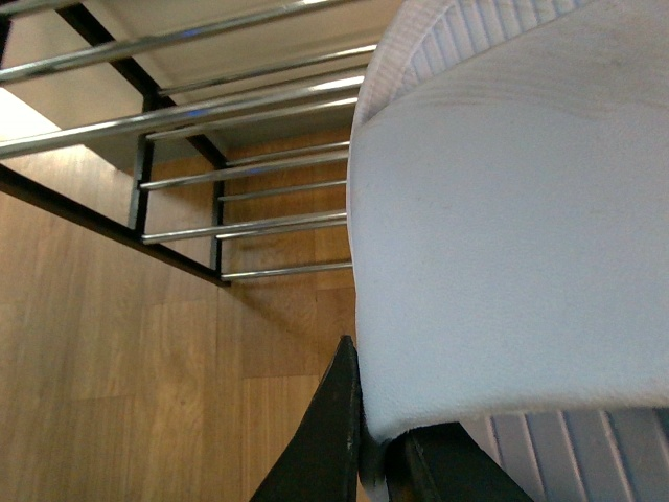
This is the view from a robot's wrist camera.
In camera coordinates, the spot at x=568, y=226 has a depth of 0.07m.
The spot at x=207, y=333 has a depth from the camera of 0.62m.
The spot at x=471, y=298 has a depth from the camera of 0.07m.
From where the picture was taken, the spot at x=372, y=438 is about 0.07m away.
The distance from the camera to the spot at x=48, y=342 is 0.67m.
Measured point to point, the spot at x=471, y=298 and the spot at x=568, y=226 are 0.02m apart.
